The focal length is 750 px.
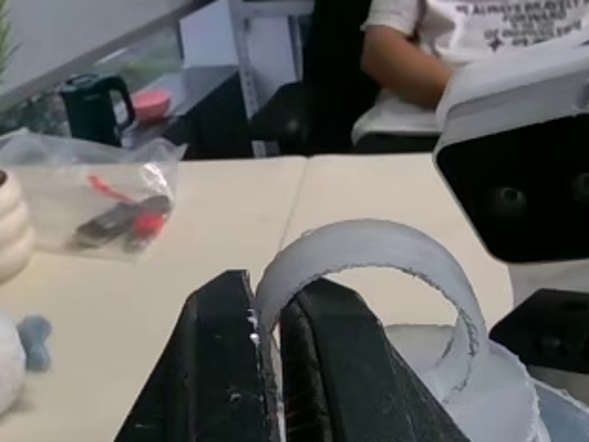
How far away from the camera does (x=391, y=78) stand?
1223 millimetres

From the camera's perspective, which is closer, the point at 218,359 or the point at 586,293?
the point at 218,359

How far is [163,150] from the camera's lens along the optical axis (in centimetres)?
69.4

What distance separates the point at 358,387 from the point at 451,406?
33mm

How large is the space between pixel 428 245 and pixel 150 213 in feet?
1.873

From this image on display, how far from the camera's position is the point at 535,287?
19.8cm

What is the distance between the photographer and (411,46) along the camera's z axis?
1.229 metres

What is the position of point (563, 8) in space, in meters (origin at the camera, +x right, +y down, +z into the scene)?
(0.401, -0.320, 1.202)

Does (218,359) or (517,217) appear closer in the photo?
(218,359)

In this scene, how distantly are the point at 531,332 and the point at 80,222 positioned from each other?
52.0 cm

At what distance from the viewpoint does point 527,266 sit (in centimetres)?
19.6

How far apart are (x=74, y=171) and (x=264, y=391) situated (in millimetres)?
642

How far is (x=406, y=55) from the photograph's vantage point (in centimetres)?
121.3

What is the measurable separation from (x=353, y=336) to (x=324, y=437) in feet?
0.048

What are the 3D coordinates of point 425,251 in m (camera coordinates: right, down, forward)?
(0.016, 0.004, 0.097)

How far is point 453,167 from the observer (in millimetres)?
177

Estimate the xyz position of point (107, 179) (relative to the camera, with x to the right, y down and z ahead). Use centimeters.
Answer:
(-17.3, -3.8, 68.0)

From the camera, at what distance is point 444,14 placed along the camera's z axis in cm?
123.0

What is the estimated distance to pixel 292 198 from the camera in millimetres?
682
